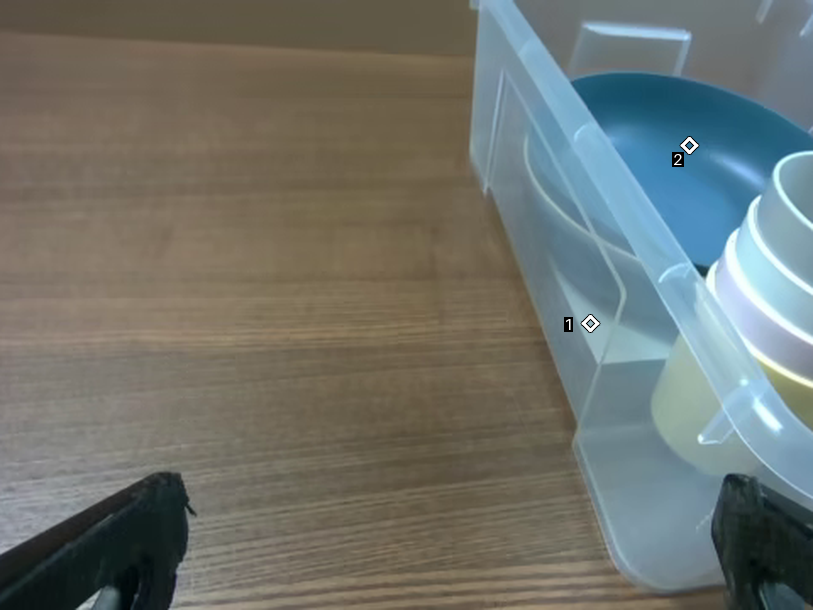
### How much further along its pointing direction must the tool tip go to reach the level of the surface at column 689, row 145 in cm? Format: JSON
{"value_cm": 33.8}

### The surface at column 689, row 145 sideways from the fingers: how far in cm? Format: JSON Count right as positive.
{"right_cm": 17.2}

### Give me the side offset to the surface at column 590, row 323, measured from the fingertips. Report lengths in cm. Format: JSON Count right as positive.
{"right_cm": 6.2}

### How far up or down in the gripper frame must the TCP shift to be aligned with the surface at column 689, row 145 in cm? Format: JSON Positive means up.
{"up_cm": 0.3}

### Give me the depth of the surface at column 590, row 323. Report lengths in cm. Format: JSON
{"value_cm": 24.6}

